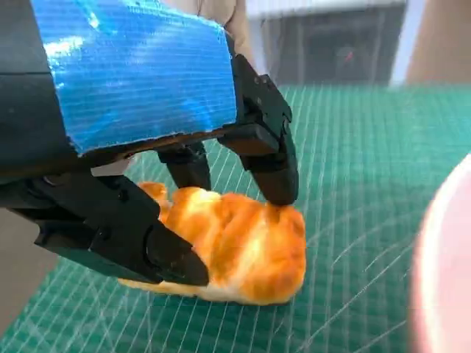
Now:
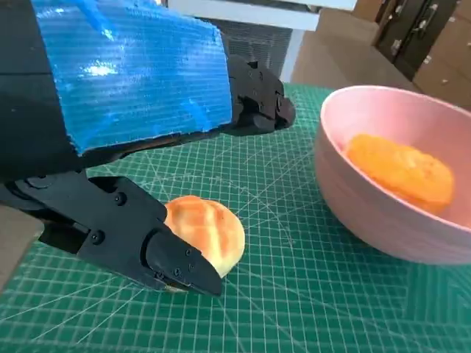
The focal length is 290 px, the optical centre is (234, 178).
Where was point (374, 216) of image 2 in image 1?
out of view
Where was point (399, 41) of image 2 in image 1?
out of view
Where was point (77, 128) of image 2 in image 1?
on the gripper
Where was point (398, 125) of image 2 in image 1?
out of view
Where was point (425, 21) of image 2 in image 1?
out of view
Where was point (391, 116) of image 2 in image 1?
out of view
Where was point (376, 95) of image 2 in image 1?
out of view
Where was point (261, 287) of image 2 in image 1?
out of view
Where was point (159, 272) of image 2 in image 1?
on the gripper
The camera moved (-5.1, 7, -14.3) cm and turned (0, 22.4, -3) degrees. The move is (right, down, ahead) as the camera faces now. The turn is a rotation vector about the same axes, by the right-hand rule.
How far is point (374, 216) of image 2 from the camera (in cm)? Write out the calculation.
Same point in image 1: out of view, so can't triangulate
Depth ~ 20.9 cm
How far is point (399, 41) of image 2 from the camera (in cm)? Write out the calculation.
Same point in image 1: out of view, so can't triangulate
Depth ~ 268.1 cm
